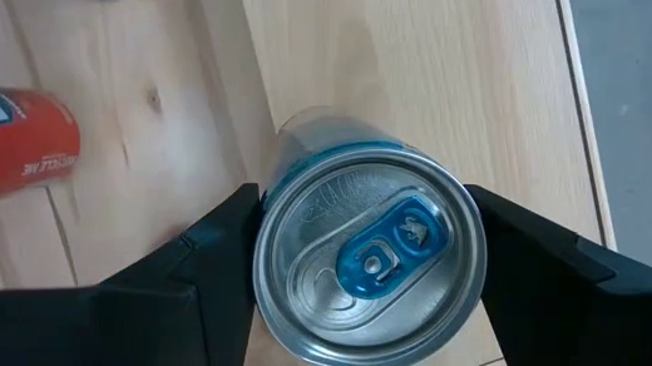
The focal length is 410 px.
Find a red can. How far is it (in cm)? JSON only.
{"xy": [8, 132], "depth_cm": 19.8}
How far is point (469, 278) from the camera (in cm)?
9.2
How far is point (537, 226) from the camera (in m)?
0.080
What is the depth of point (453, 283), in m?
0.094
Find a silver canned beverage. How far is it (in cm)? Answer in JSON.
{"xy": [370, 267], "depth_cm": 9.1}
